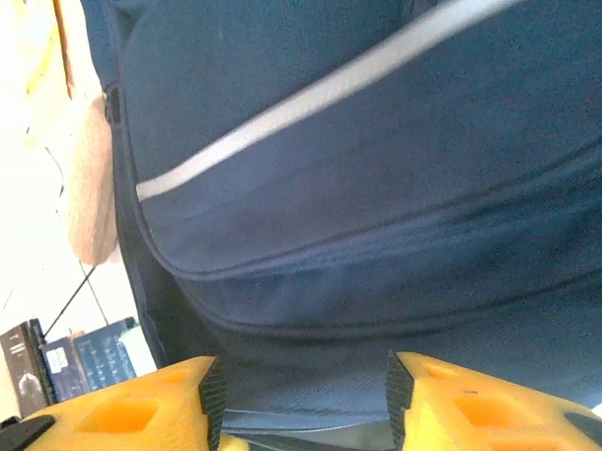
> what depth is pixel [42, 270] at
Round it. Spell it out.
fifty-one centimetres
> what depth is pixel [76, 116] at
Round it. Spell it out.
forty centimetres
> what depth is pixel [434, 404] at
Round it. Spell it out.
seven centimetres
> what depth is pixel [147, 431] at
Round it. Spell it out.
six centimetres
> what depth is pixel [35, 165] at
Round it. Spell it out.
forty-eight centimetres
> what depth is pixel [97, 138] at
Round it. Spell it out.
thirty-two centimetres
